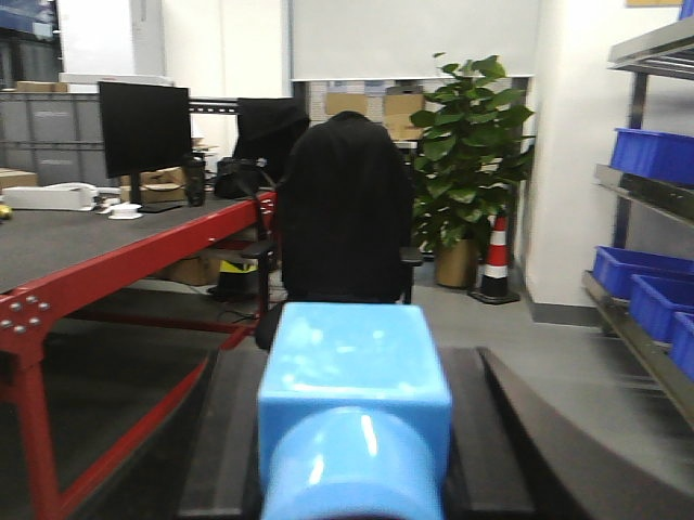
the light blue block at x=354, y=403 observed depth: 8 cm
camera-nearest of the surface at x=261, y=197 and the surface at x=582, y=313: the surface at x=261, y=197
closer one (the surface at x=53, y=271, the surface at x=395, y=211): the surface at x=53, y=271
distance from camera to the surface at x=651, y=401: 215 cm
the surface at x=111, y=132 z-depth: 179 cm
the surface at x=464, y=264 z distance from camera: 339 cm
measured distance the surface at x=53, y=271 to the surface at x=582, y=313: 251 cm
